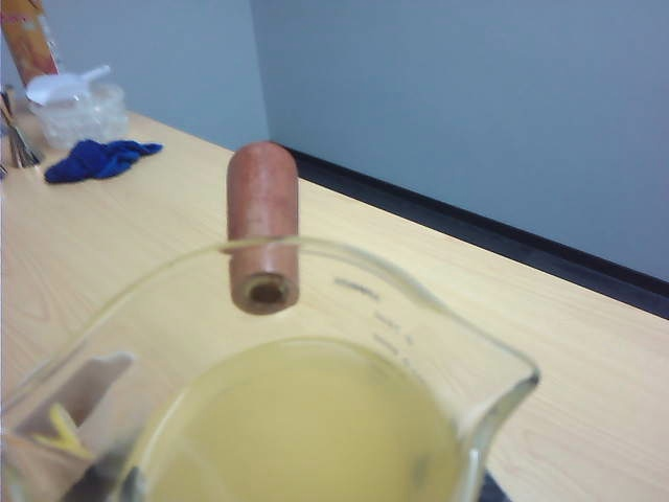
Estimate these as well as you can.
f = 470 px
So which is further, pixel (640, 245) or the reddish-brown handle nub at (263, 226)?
pixel (640, 245)
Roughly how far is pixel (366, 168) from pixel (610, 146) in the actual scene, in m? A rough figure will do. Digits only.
1.1
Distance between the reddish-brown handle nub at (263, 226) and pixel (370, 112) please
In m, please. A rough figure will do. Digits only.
2.1
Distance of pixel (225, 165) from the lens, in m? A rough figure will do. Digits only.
0.8
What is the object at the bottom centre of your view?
It is a clear beaker or jug with a pouring spout, holding a yellowish liquid.
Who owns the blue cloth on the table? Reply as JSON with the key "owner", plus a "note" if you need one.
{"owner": null, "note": "The photo doesn't show who owns the cloth."}
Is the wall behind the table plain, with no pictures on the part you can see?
Yes, it's plain.
